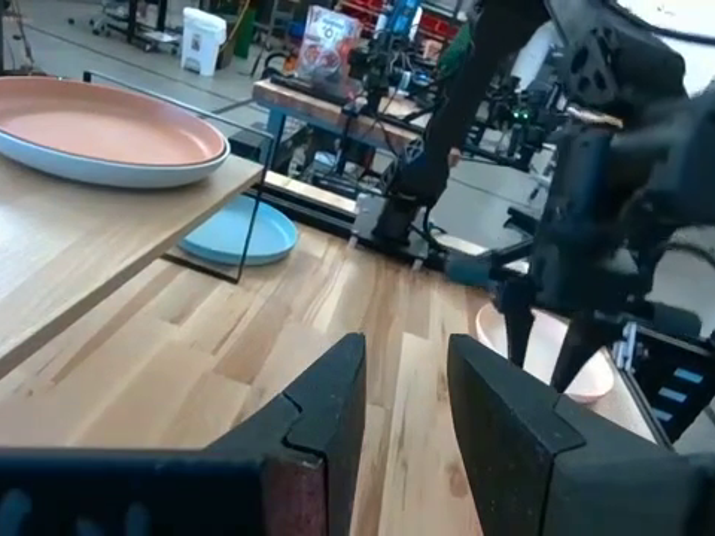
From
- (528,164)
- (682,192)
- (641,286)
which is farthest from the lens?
(528,164)

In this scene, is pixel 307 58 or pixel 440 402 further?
pixel 307 58

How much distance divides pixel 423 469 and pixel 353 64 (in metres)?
1.84

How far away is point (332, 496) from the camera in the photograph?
60 mm

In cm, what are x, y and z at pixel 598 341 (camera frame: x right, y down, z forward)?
(17.6, 5.4, 34.6)

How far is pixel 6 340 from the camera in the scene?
20.9 cm

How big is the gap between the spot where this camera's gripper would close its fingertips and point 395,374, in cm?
41.6

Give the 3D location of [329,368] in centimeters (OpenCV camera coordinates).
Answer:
(-0.5, 1.8, 8.5)

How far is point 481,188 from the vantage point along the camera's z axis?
3.39 metres

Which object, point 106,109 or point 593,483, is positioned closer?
point 593,483

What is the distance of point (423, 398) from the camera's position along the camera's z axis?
493 mm

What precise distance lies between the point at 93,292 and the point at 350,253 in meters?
0.50

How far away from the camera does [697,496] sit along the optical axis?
37 millimetres

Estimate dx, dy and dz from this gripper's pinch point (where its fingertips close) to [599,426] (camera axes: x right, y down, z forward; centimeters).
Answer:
(2.0, 0.2, -4.5)

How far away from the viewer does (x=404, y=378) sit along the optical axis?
51.1 centimetres

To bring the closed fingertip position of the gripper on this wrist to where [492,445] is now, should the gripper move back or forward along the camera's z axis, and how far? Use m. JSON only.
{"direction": "back", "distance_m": 0.031}

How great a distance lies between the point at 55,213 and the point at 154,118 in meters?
0.21

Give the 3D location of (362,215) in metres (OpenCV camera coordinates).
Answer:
(0.009, -0.087, 0.799)

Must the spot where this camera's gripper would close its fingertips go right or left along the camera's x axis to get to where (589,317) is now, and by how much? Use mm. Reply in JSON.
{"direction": "right", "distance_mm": 153}

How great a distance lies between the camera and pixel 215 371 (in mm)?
438

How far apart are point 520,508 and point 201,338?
44.0 cm

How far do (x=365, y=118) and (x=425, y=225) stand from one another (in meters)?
1.18

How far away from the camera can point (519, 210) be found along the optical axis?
2.49 metres

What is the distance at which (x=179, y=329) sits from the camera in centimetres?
47.2

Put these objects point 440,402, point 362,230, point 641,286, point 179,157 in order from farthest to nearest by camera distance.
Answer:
point 362,230
point 440,402
point 179,157
point 641,286

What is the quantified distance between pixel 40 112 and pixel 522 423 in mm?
488

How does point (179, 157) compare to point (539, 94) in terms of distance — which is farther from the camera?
point (539, 94)
